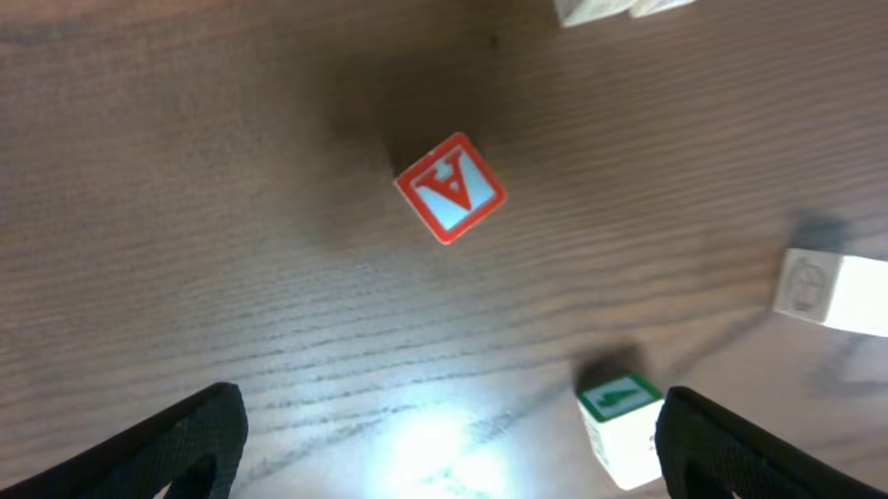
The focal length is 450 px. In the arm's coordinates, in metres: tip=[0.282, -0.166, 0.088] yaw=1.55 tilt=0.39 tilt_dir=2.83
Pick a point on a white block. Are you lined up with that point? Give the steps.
White block: pixel (834, 284)
Where the gripper would land: (418, 308)
Gap right in the picture: about 0.168 m
Gap up in the picture: about 0.013 m
Picture right, in the arm's axes = (cos(yaw), sin(yaw)) = (cos(1.55), sin(1.55)) = (0.021, 1.000)
Picture up, in the arm's axes = (-sin(yaw), cos(yaw)) = (-1.000, 0.021)
Move = gap right * picture right + gap up * picture up = 0.168 * (0.021, 1.000) + 0.013 * (-1.000, 0.021) = (-0.009, 0.168) m
Target = tip + move = (0.282, -0.166) + (-0.009, 0.168) = (0.273, 0.002) m
Length of the move = sqrt((-0.009)^2 + 0.168^2) = 0.168 m
Lined up (within 0.02 m)? 0.168 >= 0.02, so no
